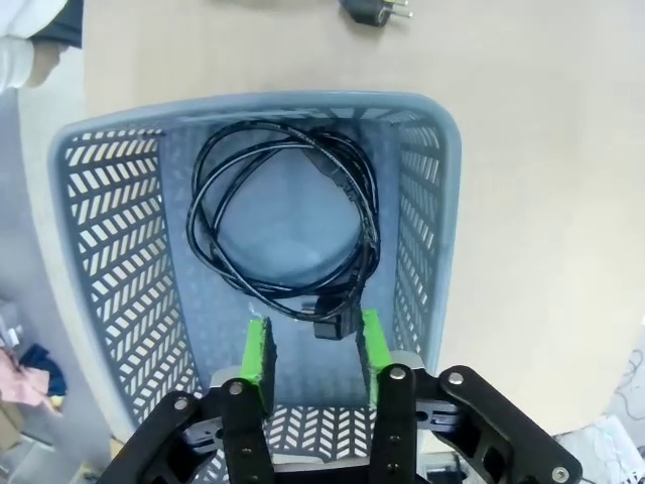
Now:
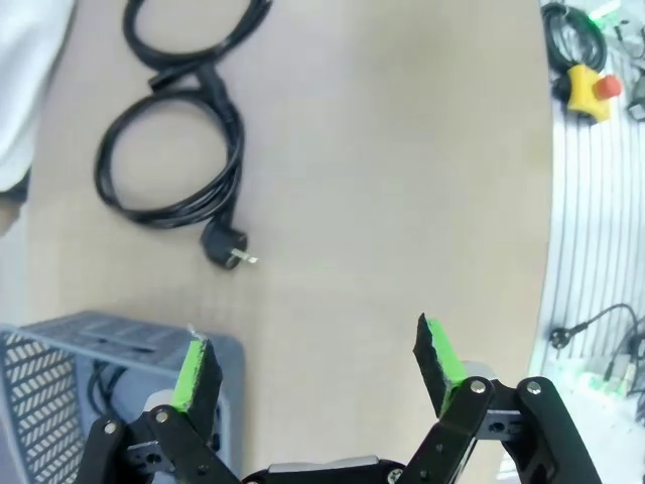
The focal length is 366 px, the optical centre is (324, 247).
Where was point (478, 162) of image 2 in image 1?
out of view
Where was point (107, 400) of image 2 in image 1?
[211, 239]
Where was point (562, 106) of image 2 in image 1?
out of view
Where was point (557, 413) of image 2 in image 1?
on the gripper
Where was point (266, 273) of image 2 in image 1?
[420, 34]
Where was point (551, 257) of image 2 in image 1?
out of view
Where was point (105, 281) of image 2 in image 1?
[201, 79]
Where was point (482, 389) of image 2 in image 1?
on the gripper
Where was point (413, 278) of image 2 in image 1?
[574, 50]
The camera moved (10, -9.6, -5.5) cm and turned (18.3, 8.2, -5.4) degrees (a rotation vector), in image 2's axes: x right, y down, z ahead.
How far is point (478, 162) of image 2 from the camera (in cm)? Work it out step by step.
Match in image 1: out of view, so can't triangulate
Depth ≈ 34.5 cm
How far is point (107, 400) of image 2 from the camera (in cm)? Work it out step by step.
Match in image 1: (211, 239)
Lens distortion: too large to triangulate
Depth ≈ 33.5 cm
